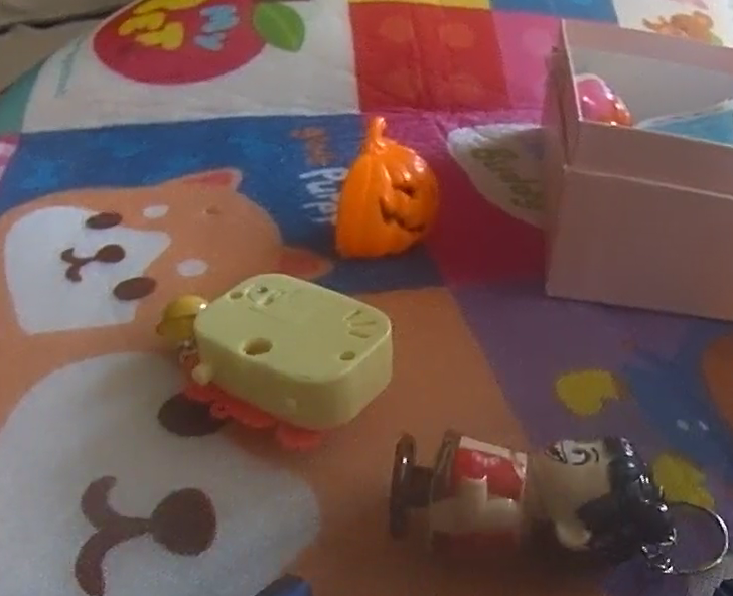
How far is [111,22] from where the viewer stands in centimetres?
46.3

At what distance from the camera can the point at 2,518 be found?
17.8 centimetres

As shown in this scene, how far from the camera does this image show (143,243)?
306 millimetres

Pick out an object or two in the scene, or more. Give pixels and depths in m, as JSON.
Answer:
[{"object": "doll keychain", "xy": [532, 493], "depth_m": 0.159}, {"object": "colourful play mat", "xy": [154, 549], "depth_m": 0.172}, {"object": "orange pumpkin", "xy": [391, 196], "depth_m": 0.275}, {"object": "yellow block toy", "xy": [295, 352], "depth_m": 0.199}]

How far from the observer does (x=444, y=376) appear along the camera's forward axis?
0.231 meters

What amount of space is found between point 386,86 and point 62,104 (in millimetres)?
194

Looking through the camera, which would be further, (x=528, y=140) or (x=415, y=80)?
(x=415, y=80)

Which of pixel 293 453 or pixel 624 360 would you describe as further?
pixel 624 360

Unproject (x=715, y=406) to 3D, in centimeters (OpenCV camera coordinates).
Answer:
(10.9, 3.3, 21.8)

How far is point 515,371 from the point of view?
23.3 centimetres

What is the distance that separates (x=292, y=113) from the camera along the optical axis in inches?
16.87

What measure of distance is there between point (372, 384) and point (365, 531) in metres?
0.041

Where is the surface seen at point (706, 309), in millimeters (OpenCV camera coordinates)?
(123, 2, 255)

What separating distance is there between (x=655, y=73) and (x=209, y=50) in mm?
260

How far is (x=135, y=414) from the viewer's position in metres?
0.215

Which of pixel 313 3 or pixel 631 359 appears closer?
pixel 631 359

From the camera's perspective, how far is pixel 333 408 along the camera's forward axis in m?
0.194

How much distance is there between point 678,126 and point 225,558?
10.03 inches
